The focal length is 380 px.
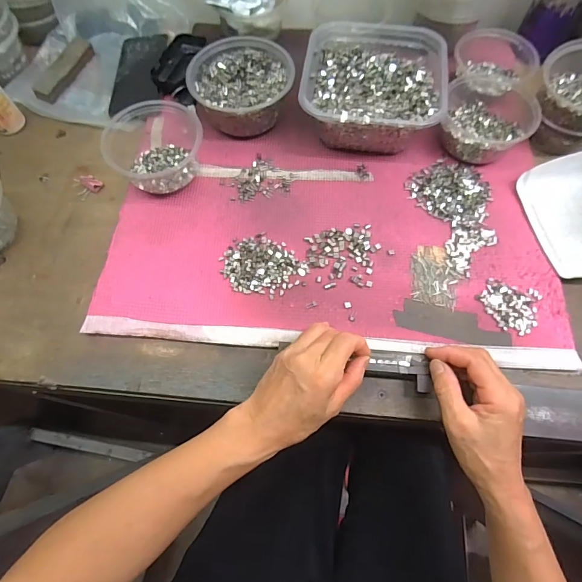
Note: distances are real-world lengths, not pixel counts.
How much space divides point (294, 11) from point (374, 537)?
0.727 m

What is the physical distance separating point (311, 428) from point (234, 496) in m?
0.266

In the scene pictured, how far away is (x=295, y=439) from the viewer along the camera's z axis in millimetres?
327

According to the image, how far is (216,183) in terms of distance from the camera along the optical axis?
49.4 cm

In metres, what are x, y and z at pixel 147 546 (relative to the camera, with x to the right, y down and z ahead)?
(-0.113, 0.200, 0.298)

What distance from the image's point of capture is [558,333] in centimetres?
40.4

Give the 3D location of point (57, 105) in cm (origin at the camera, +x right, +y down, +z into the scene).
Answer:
(-34.3, -27.2, 56.0)

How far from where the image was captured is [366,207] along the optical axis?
47.5 cm

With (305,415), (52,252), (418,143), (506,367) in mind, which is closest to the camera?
(305,415)

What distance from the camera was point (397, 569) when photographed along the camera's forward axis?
0.435 meters

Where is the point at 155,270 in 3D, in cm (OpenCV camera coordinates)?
(-15.7, -2.3, 44.1)

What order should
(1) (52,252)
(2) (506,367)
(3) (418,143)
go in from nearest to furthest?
(2) (506,367)
(1) (52,252)
(3) (418,143)

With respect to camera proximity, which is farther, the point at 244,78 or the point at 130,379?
the point at 244,78

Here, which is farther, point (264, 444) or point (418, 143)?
point (418, 143)

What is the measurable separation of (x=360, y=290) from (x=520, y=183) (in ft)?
0.814

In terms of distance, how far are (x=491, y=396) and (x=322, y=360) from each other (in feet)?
0.479

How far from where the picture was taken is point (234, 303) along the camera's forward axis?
0.423 meters

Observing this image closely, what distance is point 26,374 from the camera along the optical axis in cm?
40.9

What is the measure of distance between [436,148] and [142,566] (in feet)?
1.810

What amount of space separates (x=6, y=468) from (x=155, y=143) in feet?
2.578

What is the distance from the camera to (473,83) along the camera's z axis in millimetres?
519

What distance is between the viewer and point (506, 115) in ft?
1.675

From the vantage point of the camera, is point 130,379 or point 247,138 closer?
point 130,379
